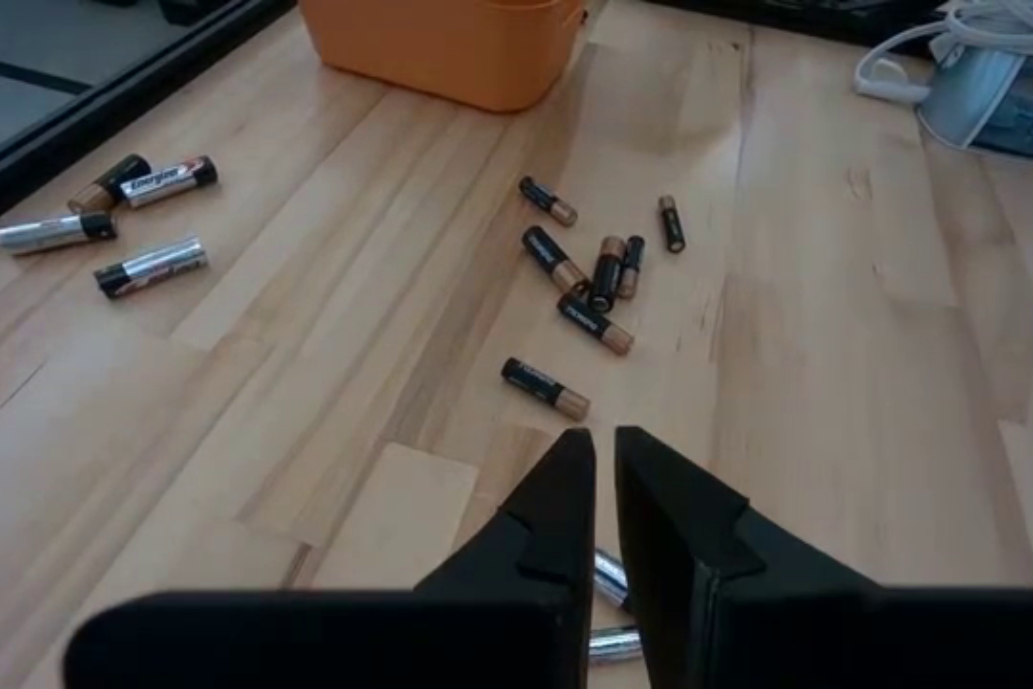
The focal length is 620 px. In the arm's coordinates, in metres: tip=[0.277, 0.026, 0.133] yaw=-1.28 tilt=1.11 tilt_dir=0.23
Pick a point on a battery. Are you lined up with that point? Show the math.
Battery: pixel (176, 259)
Spot straight below the gripper: (519, 685)
Offset right in the picture: about -0.178 m
Offset up in the picture: about 0.185 m
Picture right, in the arm's axes = (cos(yaw), sin(yaw)) = (cos(-1.28), sin(-1.28)) = (0.287, -0.958)
Picture up, in the arm's axes = (-sin(yaw), cos(yaw)) = (0.958, 0.287)
Move = offset right * picture right + offset up * picture up = -0.178 * (0.287, -0.958) + 0.185 * (0.958, 0.287) = (0.126, 0.224) m
Target = tip + move = (0.277, 0.026) + (0.126, 0.224) = (0.403, 0.250) m
Distance to move = sqrt(0.126^2 + 0.224^2) = 0.257 m
Lined up (within 0.02 m)? 0.257 >= 0.02, so no
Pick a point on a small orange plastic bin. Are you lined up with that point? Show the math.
Small orange plastic bin: pixel (479, 50)
Spot straight below the gripper: (519, 685)
Offset right in the picture: about -0.041 m
Offset up in the picture: about 0.352 m
Picture right, in the arm's axes = (cos(yaw), sin(yaw)) = (cos(-1.28), sin(-1.28)) = (0.287, -0.958)
Picture up, in the arm's axes = (-sin(yaw), cos(yaw)) = (0.958, 0.287)
Move = offset right * picture right + offset up * picture up = -0.041 * (0.287, -0.958) + 0.352 * (0.958, 0.287) = (0.325, 0.140) m
Target = tip + move = (0.277, 0.026) + (0.325, 0.140) = (0.602, 0.166) m
Distance to move = sqrt(0.325^2 + 0.140^2) = 0.354 m
Lined up (within 0.02 m)? 0.354 >= 0.02, so no
